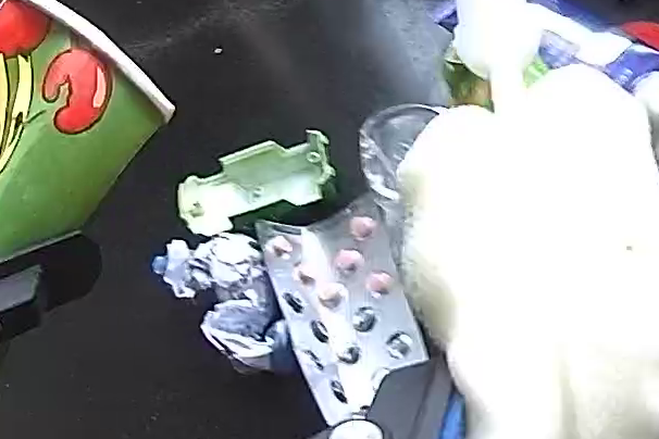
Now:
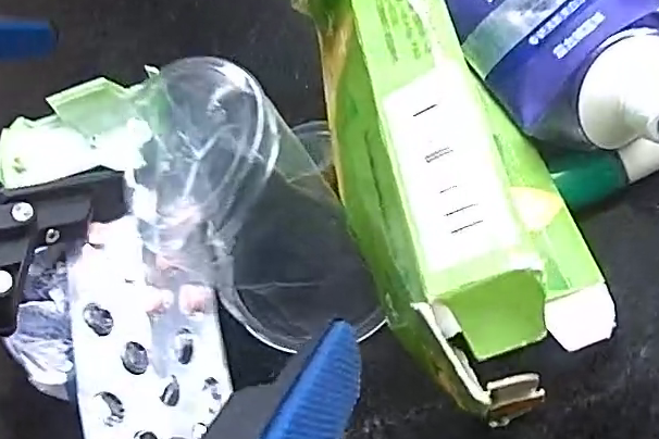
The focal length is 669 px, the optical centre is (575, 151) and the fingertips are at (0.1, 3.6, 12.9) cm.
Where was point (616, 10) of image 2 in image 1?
[638, 65]
